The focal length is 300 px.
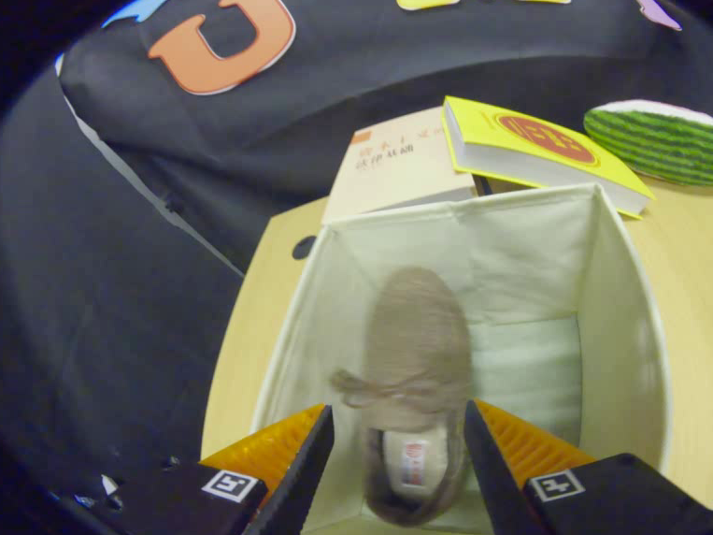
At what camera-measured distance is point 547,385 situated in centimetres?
19.5

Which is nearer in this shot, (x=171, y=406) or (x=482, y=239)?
(x=482, y=239)

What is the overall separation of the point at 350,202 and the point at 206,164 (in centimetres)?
49.3

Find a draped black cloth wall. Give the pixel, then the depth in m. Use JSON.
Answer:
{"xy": [318, 133], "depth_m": 0.550}

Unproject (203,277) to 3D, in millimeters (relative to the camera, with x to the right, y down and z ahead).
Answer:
(-408, 23, 722)

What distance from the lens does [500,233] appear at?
18.7 centimetres

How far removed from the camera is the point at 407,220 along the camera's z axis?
0.666 ft

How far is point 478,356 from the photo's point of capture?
24.4cm

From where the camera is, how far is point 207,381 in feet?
2.120

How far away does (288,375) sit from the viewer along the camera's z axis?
0.157 metres

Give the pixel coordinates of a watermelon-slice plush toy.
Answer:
[663, 144]

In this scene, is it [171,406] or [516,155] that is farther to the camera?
[171,406]

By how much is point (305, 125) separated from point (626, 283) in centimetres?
59.9

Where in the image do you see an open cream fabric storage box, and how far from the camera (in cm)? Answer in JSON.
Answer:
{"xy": [625, 321], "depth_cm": 10.9}

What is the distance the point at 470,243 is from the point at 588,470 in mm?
180

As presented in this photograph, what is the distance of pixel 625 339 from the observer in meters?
0.107

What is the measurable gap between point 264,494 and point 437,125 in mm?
467

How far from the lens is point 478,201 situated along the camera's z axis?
0.175m

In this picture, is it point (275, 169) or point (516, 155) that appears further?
point (275, 169)

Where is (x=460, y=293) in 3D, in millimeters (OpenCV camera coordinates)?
(88, 25, 245)
